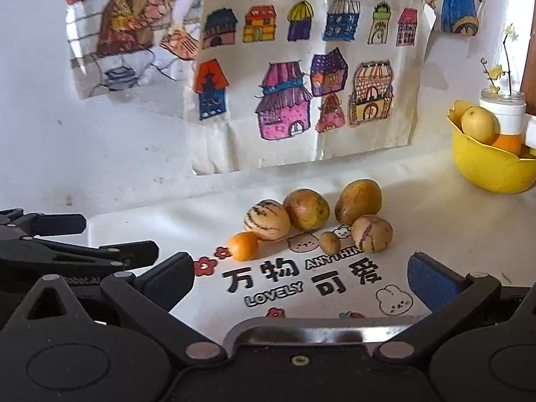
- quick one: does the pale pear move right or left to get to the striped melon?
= left
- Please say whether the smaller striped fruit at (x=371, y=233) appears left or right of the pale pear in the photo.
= left
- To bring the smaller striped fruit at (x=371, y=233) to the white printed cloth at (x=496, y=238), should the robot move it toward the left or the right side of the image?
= right
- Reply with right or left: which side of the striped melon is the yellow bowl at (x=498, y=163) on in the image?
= right
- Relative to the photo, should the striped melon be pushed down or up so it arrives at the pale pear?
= up
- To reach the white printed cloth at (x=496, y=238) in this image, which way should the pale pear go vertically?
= down
